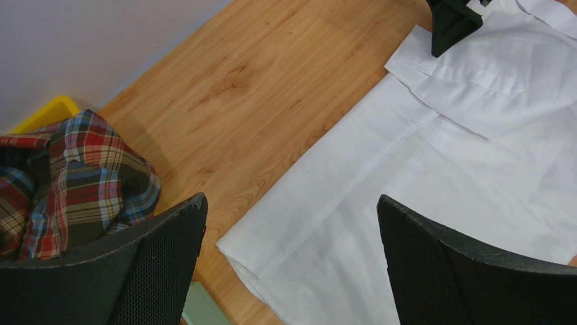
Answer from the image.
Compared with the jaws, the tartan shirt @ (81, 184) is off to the left.
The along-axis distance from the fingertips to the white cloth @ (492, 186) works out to 16 centimeters.
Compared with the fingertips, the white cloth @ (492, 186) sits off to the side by 29 centimeters to the right.
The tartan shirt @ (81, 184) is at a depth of 34 centimeters.
